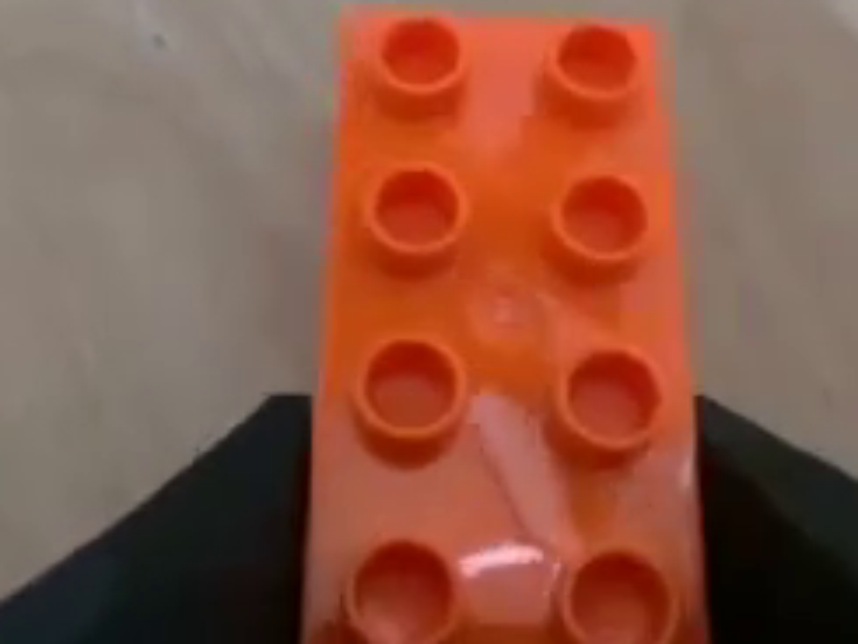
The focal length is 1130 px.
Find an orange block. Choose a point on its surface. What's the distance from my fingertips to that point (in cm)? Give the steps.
Where the fingertips would meet: pixel (482, 439), depth ≈ 10.9 cm
Orange block: pixel (492, 348), depth ≈ 9.4 cm
Ahead = object depth - fingertip depth = 9.4 - 10.9 = -1.5 cm
Right of the fingertips ≈ -0.1 cm
Down from the fingertips ≈ -1.0 cm
Total distance = sqrt(ahead^2 + right^2 + down^2) = sqrt((-1.5)^2 + (-0.1)^2 + (-1.0)^2) = 1.8 cm
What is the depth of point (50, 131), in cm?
11.1
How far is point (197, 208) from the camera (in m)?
0.108
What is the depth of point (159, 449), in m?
0.099
